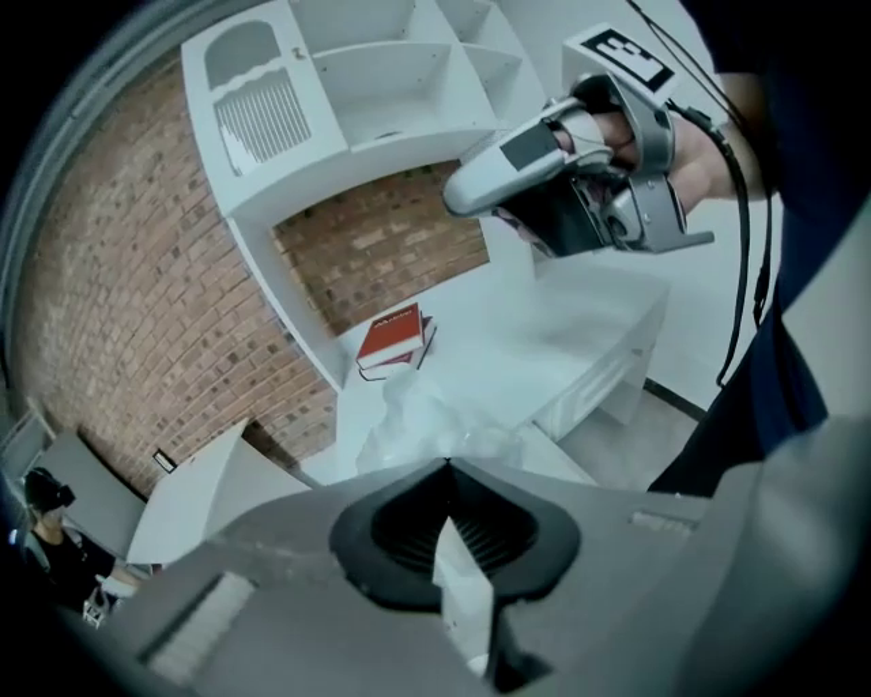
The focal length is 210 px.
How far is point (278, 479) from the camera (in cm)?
62.6
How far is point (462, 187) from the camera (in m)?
0.12
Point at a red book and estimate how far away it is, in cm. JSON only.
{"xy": [395, 335], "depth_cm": 46.9}
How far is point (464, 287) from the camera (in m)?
0.74
